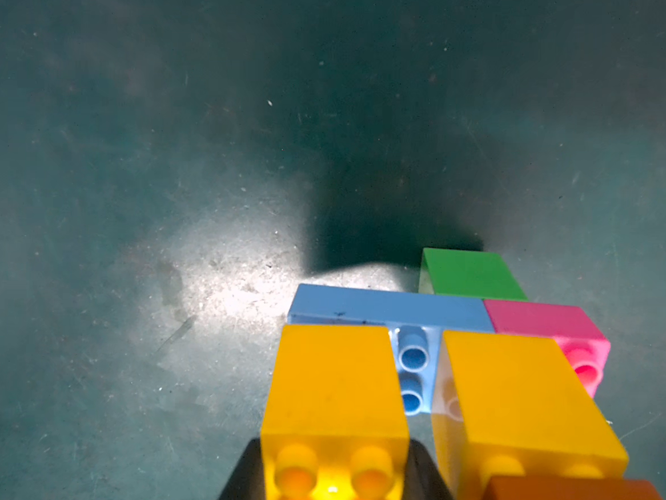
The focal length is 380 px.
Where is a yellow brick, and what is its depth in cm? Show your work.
Location: (334, 430)
Opposite edges: (261, 435), (408, 440)
Span in the image = √((408 - 261)² + (440 - 435)²) = 147 px
Physical span ≈ 3.1 cm
Depth = focal length × physical span / span in the image = 380 × 3.1 / 147 = 8.0 cm
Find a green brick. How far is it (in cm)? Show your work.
Location: (457, 272)
Opposite edges: (421, 269), (513, 278)
Span in the image = √((513 - 421)² + (278 - 269)²) = 92 px
Physical span ≈ 3.3 cm
Depth = focal length × physical span / span in the image = 380 × 3.3 / 92 = 13.6 cm
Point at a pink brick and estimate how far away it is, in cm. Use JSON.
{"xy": [537, 320], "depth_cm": 11.5}
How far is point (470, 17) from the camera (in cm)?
13.0
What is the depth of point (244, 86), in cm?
13.4
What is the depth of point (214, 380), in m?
0.180
